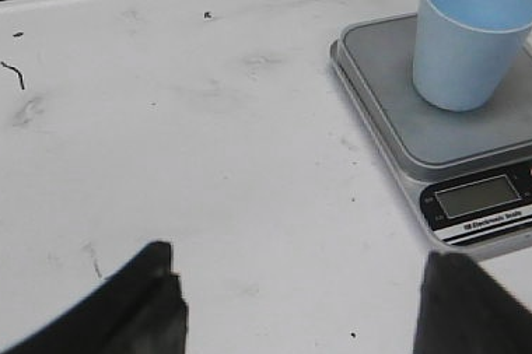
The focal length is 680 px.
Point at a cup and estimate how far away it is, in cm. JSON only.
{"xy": [480, 6], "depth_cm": 45.8}
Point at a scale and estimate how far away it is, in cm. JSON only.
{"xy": [506, 175], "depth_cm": 45.9}
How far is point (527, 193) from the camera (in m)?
0.451
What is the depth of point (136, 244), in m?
0.426
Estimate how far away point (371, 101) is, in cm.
47.4
